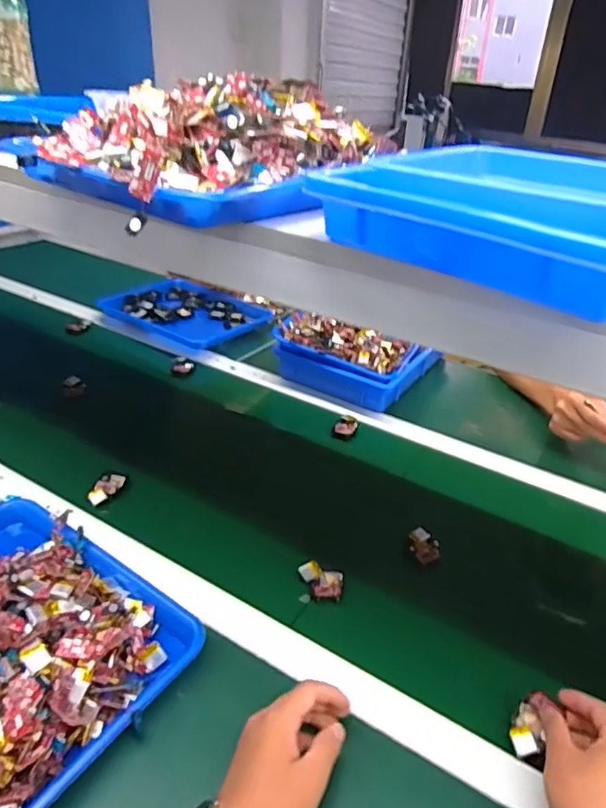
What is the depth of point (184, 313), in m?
1.21
